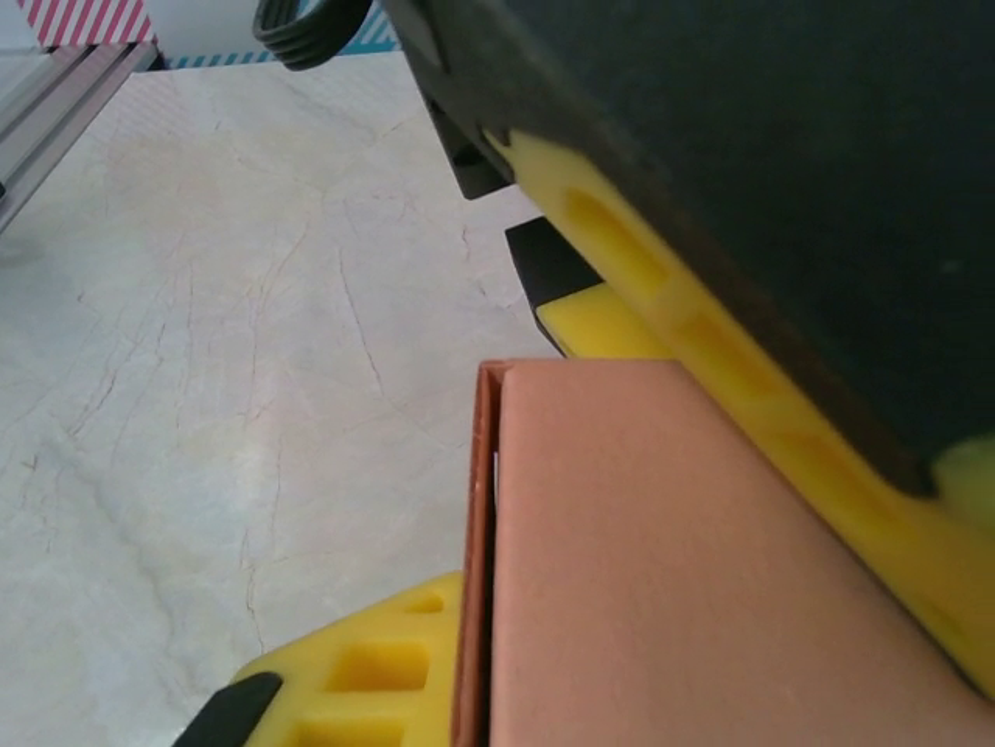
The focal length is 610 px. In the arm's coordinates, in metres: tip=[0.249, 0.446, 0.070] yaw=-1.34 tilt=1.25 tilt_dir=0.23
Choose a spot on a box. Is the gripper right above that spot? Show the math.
Box: at (658, 598)
Spot straight below the gripper: (500, 606)
Error right in the picture ≈ 0.012 m
Error up in the picture ≈ -0.020 m
Picture right, in the arm's axes = (cos(yaw), sin(yaw)) = (cos(-1.34), sin(-1.34)) = (0.229, -0.973)
Picture up, in the arm's axes = (-sin(yaw), cos(yaw)) = (0.973, 0.229)
Move = error right × picture right + error up × picture up = 0.012 × (0.229, -0.973) + (-0.020) × (0.973, 0.229) = (-0.017, -0.016) m
Goal = tip + move = (0.249, 0.446) + (-0.017, -0.016) = (0.232, 0.430) m
Length of the move = √((-0.017)² + (-0.016)²) = 0.023 m
Lined up (within 0.02 m)? 0.023 ≥ 0.02, so no
